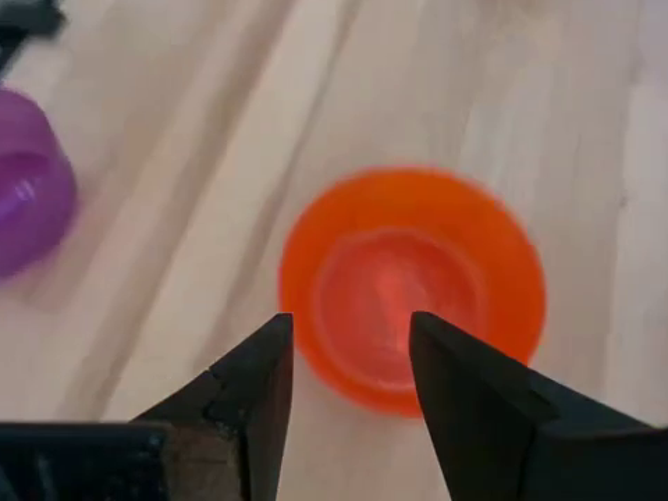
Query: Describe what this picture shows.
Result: A robot gripper's two black fingers reach toward a round orange bowl on a pale wooden surface, with part of a purple object at the left edge.
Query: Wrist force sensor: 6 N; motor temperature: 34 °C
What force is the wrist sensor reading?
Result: The wrist force sensor reads 6 N.
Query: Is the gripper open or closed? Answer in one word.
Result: Open
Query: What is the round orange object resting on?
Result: A pale wooden surface
Query: Still short of the orange bowl at (412, 290) after the jaws advance 71 mm straight ahead? Write 1 for yes and 0 for no.
Result: 1
